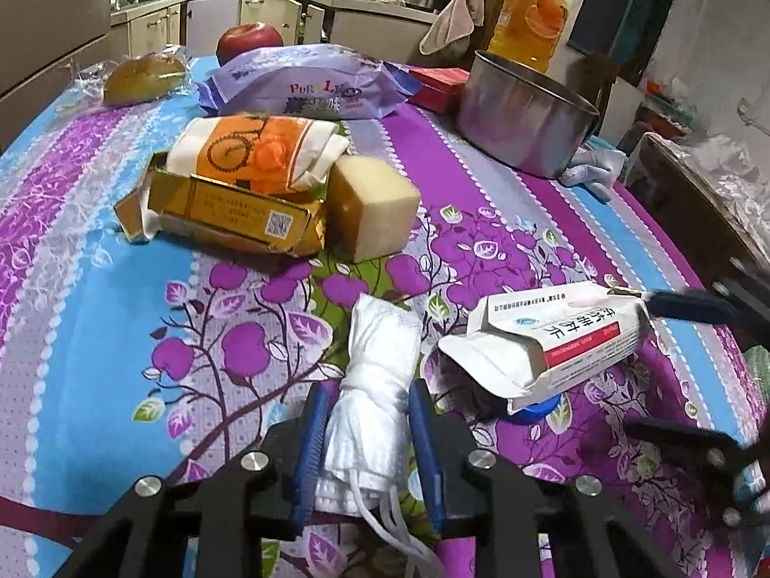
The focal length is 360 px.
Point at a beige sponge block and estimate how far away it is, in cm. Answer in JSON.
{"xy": [372, 209], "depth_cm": 15.4}
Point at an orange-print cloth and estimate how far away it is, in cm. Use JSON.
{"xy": [256, 148], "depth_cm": 15.8}
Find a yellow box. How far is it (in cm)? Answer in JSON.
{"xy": [233, 215], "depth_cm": 14.8}
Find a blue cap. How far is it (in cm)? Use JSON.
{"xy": [538, 410], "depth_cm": 13.6}
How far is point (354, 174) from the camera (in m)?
0.161
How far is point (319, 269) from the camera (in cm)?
17.2
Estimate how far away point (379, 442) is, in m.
0.100
